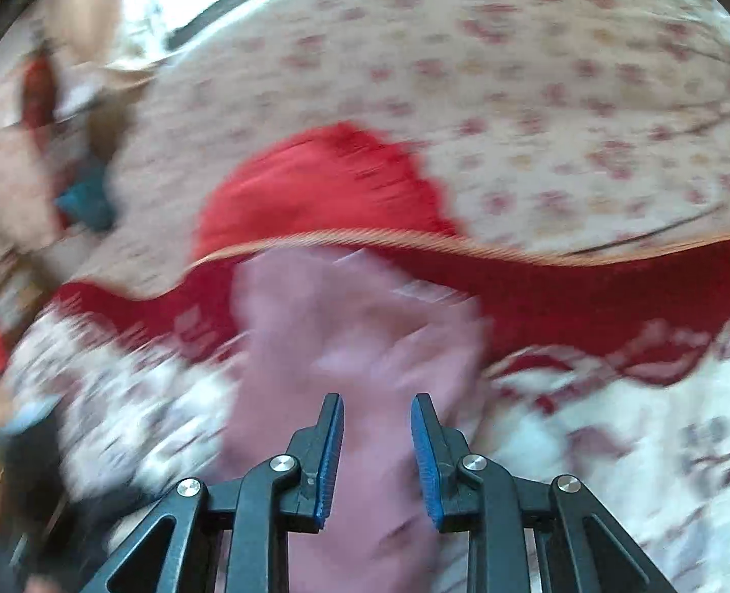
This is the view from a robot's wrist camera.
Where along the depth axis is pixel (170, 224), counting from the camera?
21.4 inches
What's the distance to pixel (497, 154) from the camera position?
11.9 inches
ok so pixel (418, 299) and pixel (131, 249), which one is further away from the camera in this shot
pixel (131, 249)
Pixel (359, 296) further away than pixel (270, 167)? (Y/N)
N
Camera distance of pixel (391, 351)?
9.1 inches
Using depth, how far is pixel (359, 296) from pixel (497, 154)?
8.9 inches
